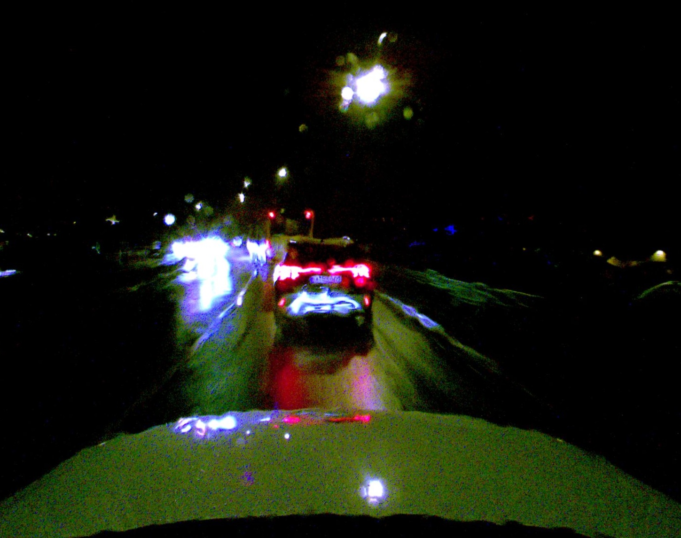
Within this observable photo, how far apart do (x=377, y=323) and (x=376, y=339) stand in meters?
0.30

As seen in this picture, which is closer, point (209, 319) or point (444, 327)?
point (444, 327)

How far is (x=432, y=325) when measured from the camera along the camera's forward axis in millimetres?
7828

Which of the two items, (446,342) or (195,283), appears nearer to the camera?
(446,342)

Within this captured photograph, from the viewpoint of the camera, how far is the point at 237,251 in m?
60.1

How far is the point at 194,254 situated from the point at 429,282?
52503 mm

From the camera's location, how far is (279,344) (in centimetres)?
717

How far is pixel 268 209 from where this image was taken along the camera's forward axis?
22.2m

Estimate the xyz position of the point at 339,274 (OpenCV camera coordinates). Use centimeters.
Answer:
(-4, 8, 725)

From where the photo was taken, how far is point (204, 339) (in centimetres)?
707

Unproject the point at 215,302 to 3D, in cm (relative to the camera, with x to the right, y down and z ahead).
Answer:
(-306, 81, 1106)

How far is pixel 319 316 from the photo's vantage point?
23.6 feet

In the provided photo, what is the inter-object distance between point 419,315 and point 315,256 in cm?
269

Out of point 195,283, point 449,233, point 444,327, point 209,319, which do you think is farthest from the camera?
point 449,233

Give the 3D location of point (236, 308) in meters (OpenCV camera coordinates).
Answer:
(-2.34, 0.86, 10.15)

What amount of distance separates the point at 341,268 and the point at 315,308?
2.45 feet

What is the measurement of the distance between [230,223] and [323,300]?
2780 inches

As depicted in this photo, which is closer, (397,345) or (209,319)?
(397,345)

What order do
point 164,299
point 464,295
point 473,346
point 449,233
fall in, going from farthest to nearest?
point 449,233
point 164,299
point 464,295
point 473,346

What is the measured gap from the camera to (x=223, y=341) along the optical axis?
6813 millimetres

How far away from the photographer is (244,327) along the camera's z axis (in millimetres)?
8038

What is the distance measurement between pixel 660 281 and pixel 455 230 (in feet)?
174

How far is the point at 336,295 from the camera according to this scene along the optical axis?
282 inches
